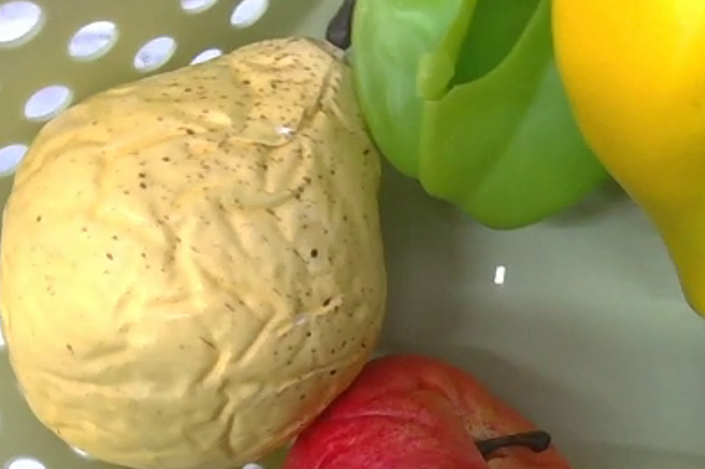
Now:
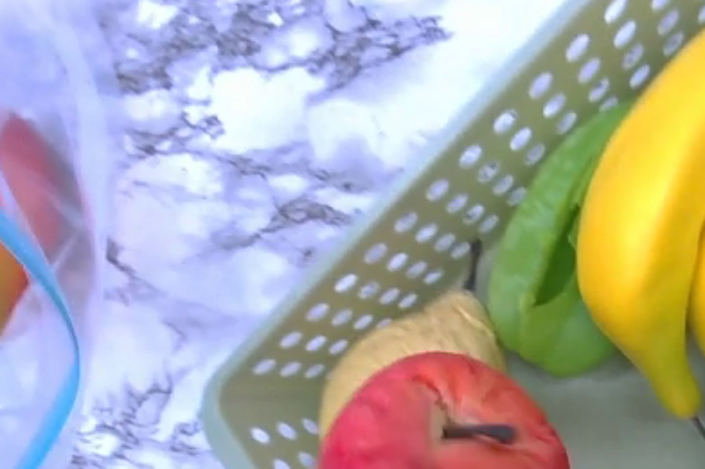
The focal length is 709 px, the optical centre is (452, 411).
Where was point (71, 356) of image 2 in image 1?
out of view
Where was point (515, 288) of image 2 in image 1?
[411, 39]
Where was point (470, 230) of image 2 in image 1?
out of view
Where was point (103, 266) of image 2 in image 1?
out of view
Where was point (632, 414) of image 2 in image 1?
[616, 289]
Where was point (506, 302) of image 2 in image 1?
[391, 71]
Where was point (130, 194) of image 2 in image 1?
out of view
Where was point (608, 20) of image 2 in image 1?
out of view
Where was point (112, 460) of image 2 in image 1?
out of view
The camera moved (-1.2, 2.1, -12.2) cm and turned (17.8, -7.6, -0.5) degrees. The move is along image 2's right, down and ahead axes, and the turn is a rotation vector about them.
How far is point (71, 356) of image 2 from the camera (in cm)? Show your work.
Match in image 1: out of view, so can't triangulate
Estimated depth ≈ 39.0 cm
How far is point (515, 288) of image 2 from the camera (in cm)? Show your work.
Match in image 1: (411, 39)
Lens distortion: small
With the camera's turn undone = (411, 39) rotated by (-17.8, 7.6, 0.5) degrees = (507, 287)
Shift in x = 507 - 515 = -8 px, too small to triangulate
Estimated depth ≈ 24.5 cm
